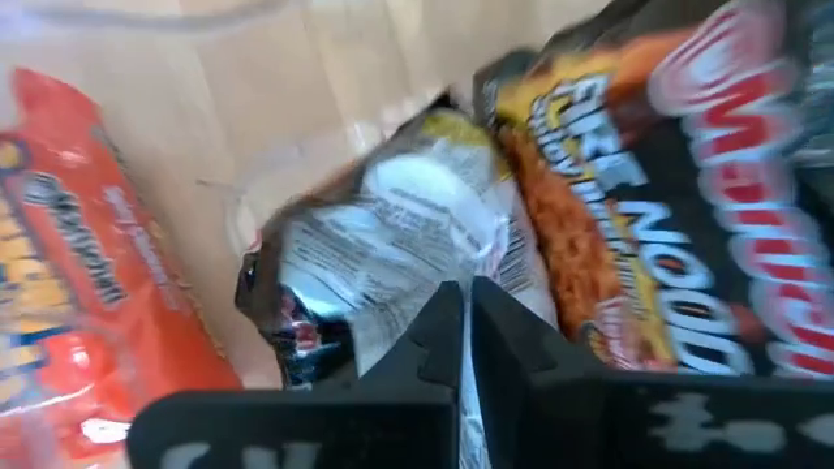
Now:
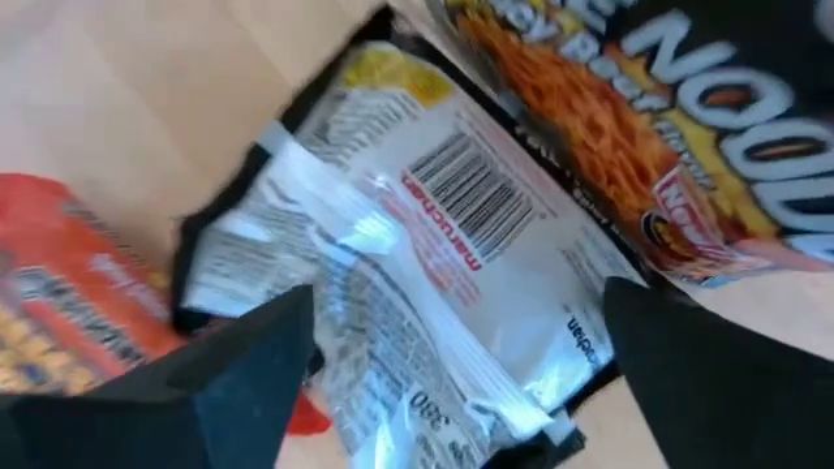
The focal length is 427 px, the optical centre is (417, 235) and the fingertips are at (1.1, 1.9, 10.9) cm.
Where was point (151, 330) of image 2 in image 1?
[135, 272]
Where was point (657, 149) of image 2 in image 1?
[613, 278]
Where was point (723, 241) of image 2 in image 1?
[634, 358]
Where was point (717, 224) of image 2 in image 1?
[635, 344]
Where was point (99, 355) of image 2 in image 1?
[79, 278]
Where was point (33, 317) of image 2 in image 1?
[26, 221]
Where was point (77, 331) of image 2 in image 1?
[66, 249]
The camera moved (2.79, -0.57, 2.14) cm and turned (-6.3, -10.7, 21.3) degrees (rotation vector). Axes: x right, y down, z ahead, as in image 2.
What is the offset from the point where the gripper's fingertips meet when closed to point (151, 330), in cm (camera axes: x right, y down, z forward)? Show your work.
Match in image 1: (135, 272)
Lens distortion: small
With the camera's turn undone = (135, 272) rotated by (6.3, 10.7, -21.3) degrees = (260, 300)
Disparity in x = 260 - 151 = 109 px
Pixels from centre = 260 - 417 = -157 px
Depth = (focal length * move right - pixels from centre * move ahead) / disparity = (427 * 2.79 - (-157) * 2.14) / 109 = (1191.33 - (-335.98)) / 109 = 1527.31 / 109 = 14.0 cm
Right of the camera = (x - centre x) * depth / focal length = (151 - 417) * 14.0 / 427 = -8.7 cm
Down from the camera = (y - centre y) * depth / focal length = (330 - 235) * 14.0 / 427 = 3.1 cm
Offset = (right, down, depth) - fingertips = (-8.7, 3.1, 14.0) - (1.1, 1.9, 10.9) = (-9.8, 1.2, 3.1) cm
Between the fingers? no
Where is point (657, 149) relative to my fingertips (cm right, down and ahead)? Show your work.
Match in image 1: (613, 278)
Lens distortion: small
With the camera's turn undone = (613, 278) rotated by (6.3, 10.7, -21.3) degrees = (713, 135)
Disparity in x = 713 - 657 = 56 px
Pixels from centre = 713 - 417 = 296 px
Depth = (focal length * move right - pixels from centre * move ahead) / disparity = (427 * 2.79 - 296 * 2.14) / 56 = (1191.33 - 633.44) / 56 = 557.89 / 56 = 10.0 cm
Right of the camera = (x - centre x) * depth / focal length = (657 - 417) * 10.0 / 427 = 5.6 cm
Down from the camera = (y - centre y) * depth / focal length = (149 - 235) * 10.0 / 427 = -2.0 cm
Offset = (right, down, depth) - fingertips = (5.6, -2.0, 10.0) - (1.1, 1.9, 10.9) = (4.5, -3.9, -0.9) cm
Between the fingers? no
